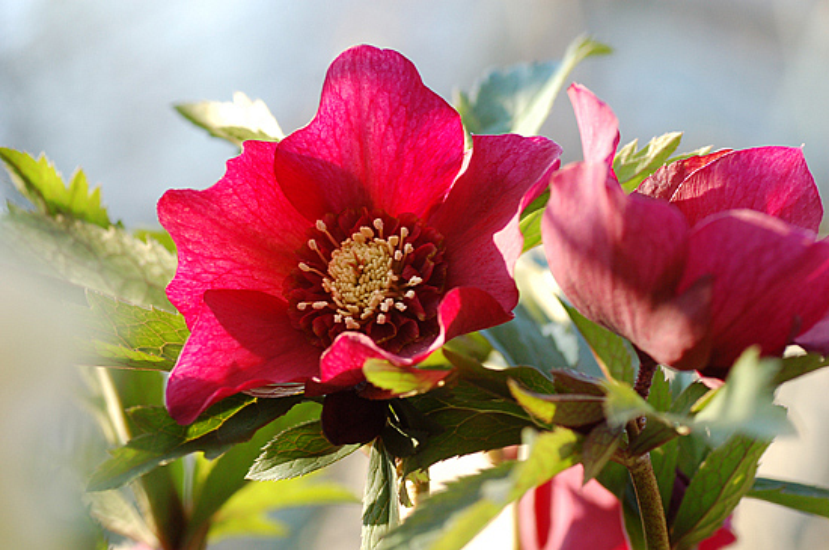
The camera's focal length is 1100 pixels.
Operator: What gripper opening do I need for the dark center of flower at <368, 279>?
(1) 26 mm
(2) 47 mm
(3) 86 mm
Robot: (1)
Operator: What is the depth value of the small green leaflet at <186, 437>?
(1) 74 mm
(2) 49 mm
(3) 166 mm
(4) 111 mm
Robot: (3)
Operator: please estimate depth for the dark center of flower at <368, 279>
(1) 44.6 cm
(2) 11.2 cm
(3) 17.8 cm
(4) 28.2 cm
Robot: (3)
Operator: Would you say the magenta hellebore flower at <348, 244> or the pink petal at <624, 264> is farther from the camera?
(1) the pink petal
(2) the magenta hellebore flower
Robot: (2)
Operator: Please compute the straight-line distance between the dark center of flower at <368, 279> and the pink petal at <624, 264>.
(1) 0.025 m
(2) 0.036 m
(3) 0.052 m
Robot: (3)
